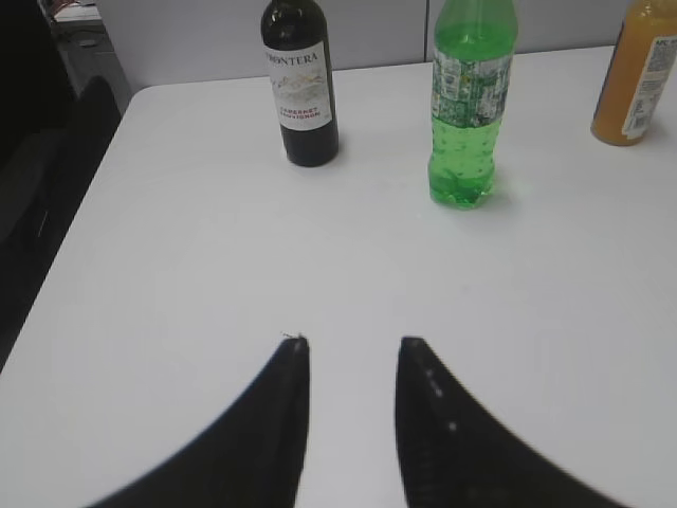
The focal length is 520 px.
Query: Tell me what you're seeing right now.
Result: I see a mostly empty white table with a wine bottle, a green bottle and an orange-brown bottle near its far edge, and my two dark gripper fingers at the bottom.
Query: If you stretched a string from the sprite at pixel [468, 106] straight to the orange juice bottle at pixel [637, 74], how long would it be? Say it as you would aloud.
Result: One hundred ninety-seven millimetres.
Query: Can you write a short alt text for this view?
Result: Three bottles stand toward the back of a white table, with dark gripper fingers in the foreground.
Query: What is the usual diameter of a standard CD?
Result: About 12 centimetres
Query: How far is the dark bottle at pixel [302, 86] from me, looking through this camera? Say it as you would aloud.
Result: Four hundred seventy-nine millimetres.
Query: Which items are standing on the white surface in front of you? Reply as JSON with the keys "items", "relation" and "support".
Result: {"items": ["dark wine bottle", "green bottle", "orange-brown bottle"], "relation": "on", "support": "white table"}
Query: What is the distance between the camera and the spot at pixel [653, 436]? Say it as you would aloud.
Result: Three hundred forty-two millimetres.
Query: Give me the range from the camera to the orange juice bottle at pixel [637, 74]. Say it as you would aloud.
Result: Four hundred eighty-three millimetres.
